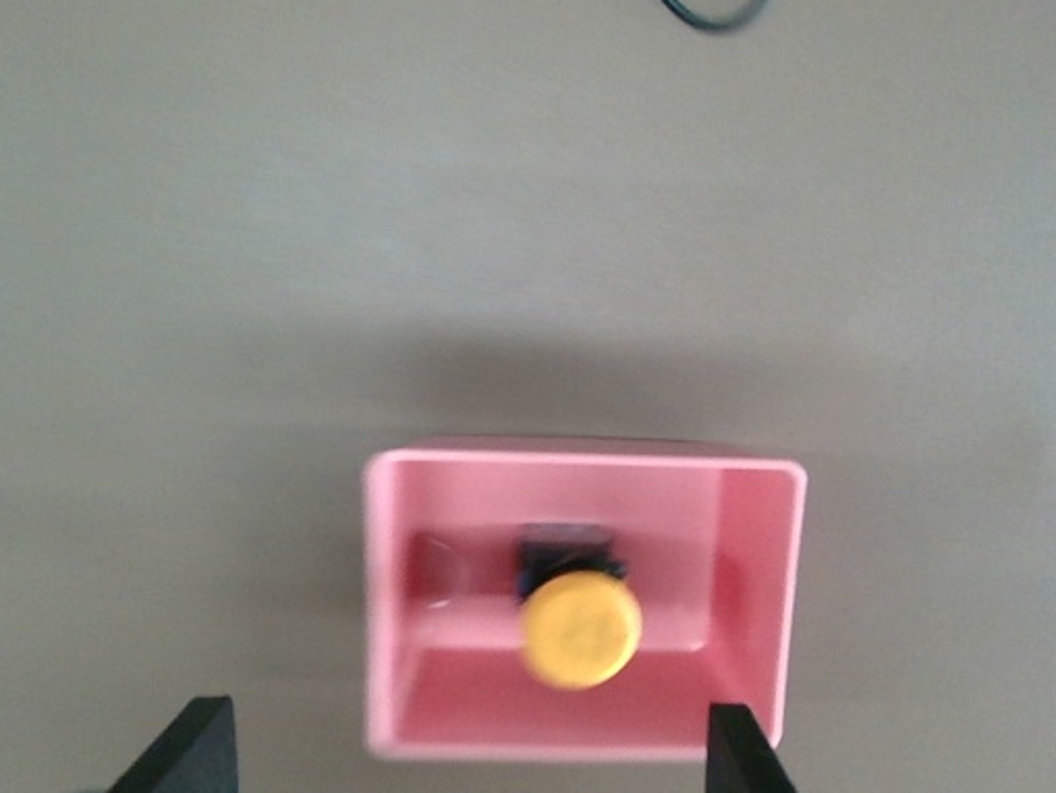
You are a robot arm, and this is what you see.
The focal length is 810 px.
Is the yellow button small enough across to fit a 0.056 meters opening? Yep.
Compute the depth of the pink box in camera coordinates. 0.336 meters.
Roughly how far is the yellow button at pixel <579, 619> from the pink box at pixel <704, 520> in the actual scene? 0.097 meters.
